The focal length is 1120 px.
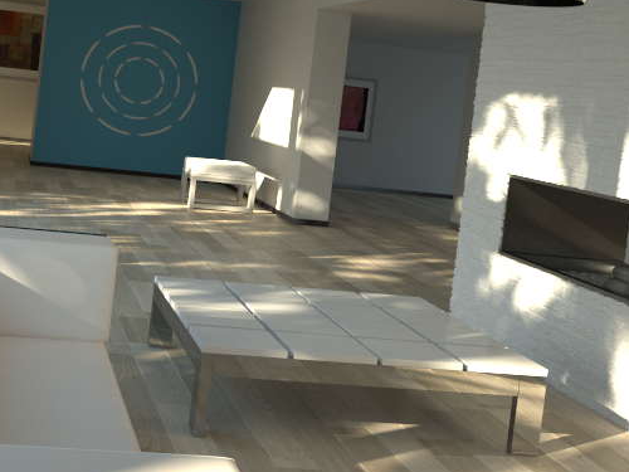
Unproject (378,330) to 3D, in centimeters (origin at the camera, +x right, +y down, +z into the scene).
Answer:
(23, 35, 432)

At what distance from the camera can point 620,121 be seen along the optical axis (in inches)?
187

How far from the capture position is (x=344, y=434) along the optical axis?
13.1 ft

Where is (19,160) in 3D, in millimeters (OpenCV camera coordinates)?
(-3571, -899, 13248)

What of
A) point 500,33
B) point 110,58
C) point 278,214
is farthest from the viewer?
point 110,58

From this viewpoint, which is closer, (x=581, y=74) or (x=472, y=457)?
(x=472, y=457)

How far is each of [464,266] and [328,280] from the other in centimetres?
136

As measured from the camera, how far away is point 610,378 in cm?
473

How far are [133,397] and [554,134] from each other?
2389 millimetres

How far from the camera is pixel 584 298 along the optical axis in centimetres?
495

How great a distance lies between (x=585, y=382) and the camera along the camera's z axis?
4919 millimetres

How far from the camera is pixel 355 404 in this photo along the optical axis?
4.41m

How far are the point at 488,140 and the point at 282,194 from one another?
15.7 feet

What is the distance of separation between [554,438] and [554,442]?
5cm

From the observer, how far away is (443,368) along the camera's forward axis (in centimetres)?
393

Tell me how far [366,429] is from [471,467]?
0.42 m

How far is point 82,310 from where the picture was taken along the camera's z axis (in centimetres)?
323

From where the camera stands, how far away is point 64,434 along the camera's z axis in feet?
7.93

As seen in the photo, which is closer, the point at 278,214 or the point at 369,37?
the point at 278,214

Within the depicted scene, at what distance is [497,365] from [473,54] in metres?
7.75

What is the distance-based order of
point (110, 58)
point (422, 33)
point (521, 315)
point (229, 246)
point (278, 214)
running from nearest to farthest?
point (521, 315)
point (229, 246)
point (278, 214)
point (422, 33)
point (110, 58)

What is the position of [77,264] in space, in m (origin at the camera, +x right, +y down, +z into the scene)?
(-0.69, 0.09, 3.21)
